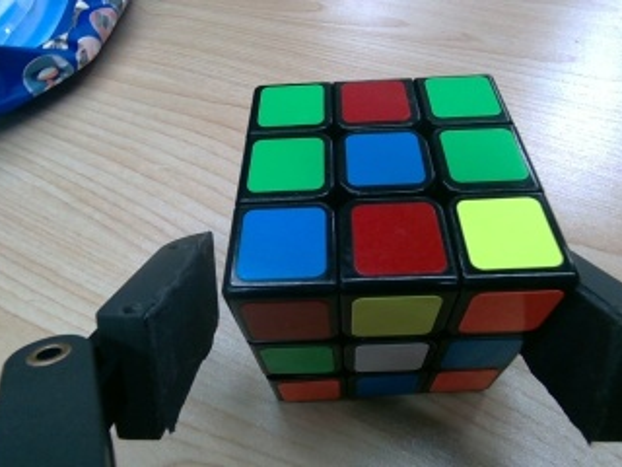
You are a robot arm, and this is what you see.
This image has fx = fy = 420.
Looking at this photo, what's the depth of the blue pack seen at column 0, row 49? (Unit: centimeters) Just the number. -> 17
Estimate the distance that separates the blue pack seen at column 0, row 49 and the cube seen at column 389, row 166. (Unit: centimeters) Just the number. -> 18
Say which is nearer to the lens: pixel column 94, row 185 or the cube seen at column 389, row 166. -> cube seen at column 389, row 166
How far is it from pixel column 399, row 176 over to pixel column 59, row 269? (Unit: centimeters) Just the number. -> 12
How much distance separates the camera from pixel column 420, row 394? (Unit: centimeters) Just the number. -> 11
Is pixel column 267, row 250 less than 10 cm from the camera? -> yep
